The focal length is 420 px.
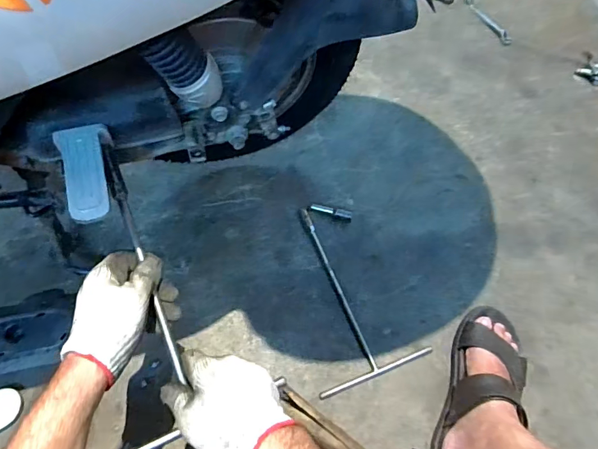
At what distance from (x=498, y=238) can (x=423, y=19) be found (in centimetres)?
57.7

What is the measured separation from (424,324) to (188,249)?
42.1 centimetres

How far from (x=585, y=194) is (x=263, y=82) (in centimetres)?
73.3

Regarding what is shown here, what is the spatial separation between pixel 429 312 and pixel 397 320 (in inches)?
2.29

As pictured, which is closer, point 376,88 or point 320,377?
point 320,377

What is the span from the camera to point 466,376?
661 millimetres

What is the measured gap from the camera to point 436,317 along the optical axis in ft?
2.377

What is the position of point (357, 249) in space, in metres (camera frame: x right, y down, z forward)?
(0.103, 0.044, 0.762)

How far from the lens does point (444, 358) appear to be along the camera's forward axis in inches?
27.45

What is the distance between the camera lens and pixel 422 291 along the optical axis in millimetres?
744

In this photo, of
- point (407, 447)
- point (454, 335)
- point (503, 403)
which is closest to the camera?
point (503, 403)

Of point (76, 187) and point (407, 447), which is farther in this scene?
point (407, 447)

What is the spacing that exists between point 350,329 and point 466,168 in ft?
1.288

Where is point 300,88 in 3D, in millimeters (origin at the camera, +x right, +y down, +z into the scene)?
(0, -206, 639)

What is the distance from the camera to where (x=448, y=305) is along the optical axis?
736 mm

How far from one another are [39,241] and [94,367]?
1.548ft

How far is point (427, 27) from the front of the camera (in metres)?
1.043

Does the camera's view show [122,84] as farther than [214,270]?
No

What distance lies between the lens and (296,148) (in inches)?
32.27

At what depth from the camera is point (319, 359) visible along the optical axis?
0.679 meters

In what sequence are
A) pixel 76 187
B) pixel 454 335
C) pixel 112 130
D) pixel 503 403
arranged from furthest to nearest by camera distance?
pixel 454 335 → pixel 503 403 → pixel 112 130 → pixel 76 187

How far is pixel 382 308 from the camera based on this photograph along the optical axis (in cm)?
72.6

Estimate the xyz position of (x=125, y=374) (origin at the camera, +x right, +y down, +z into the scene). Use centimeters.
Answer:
(-27.3, 23.5, 64.1)
